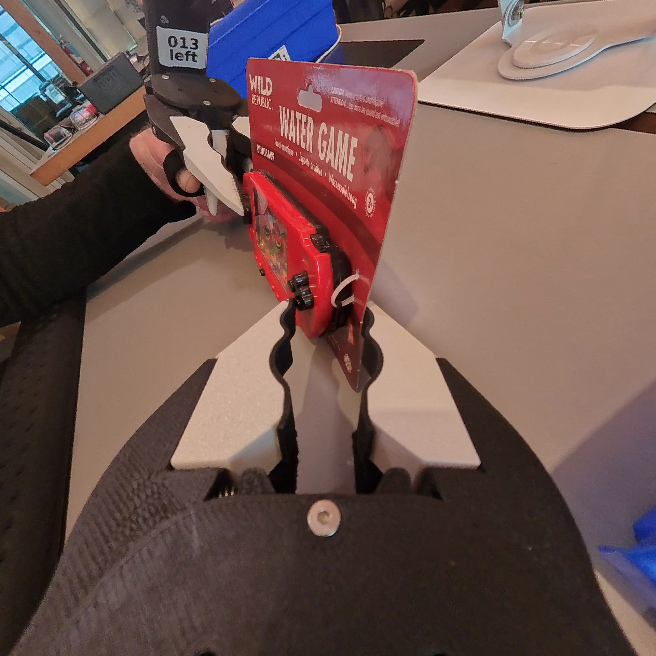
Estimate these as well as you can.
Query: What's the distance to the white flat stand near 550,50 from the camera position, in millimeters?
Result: around 248 mm
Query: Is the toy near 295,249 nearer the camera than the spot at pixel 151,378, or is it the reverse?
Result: the toy near 295,249
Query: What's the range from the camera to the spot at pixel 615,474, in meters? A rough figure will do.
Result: around 0.11 m
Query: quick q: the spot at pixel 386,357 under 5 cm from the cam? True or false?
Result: false
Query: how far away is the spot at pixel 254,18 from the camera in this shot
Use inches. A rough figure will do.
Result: around 18 in
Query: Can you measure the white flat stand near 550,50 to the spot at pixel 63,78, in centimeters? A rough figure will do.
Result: around 623 cm
